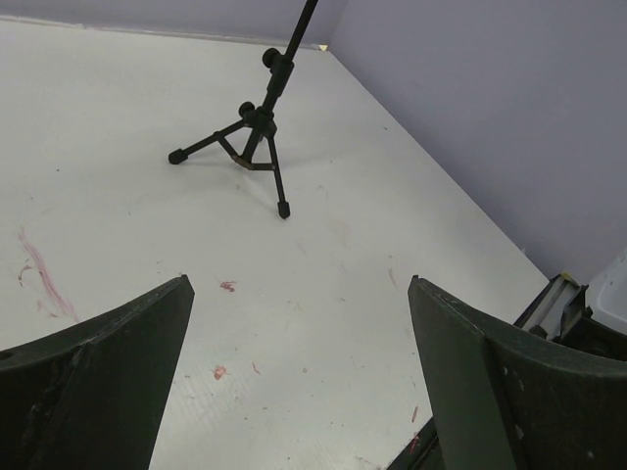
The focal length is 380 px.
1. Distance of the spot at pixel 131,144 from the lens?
46.9 centimetres.
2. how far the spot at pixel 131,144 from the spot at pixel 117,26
27.6 centimetres.
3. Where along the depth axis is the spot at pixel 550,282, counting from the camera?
72.1 centimetres.
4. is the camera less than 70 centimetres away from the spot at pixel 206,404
Yep.
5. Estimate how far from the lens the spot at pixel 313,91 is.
76.0 centimetres.
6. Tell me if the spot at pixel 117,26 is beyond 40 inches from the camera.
Nope.
